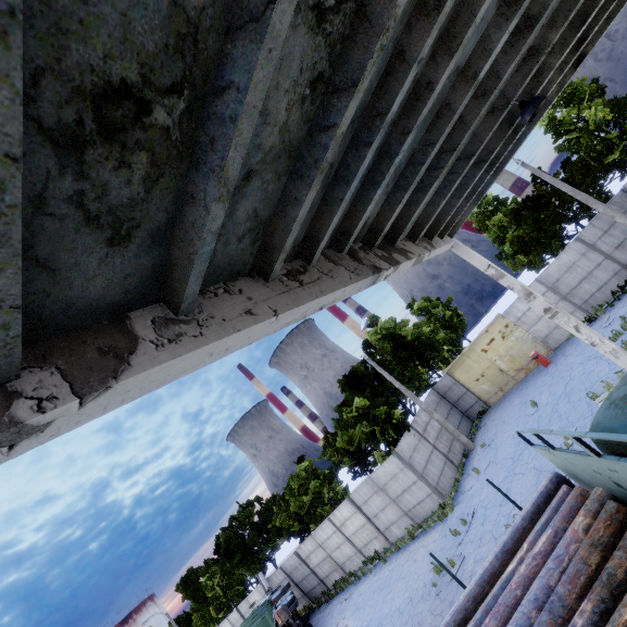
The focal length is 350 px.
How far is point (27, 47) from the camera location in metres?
1.36

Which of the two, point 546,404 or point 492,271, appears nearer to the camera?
point 492,271

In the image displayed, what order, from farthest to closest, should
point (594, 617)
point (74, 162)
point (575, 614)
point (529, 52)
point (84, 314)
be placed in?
point (529, 52) > point (575, 614) > point (594, 617) > point (84, 314) > point (74, 162)

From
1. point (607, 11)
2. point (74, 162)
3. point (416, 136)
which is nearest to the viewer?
point (74, 162)

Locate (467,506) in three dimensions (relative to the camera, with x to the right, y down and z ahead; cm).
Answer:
(736, 919, 1656)

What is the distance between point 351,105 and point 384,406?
22.2m

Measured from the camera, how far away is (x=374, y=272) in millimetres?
5706

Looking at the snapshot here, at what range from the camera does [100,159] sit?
1857 mm

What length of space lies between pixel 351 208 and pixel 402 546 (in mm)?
21581

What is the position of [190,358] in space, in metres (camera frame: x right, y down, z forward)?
(-0.96, 0.35, 2.73)

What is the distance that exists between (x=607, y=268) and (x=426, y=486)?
51.9 ft

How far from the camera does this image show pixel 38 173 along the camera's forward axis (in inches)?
65.5

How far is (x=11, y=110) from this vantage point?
121cm

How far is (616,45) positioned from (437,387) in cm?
7812

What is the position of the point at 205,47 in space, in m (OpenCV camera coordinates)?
(-0.60, -1.49, 1.93)

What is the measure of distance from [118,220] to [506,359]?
25849 millimetres

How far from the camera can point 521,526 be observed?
5.11 m

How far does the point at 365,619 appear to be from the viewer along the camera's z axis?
56.6 feet

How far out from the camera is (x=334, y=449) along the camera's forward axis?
83.4 ft

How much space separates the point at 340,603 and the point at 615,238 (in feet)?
88.9

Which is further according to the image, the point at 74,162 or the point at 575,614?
the point at 575,614

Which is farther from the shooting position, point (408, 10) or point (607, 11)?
point (607, 11)

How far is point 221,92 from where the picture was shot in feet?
6.87
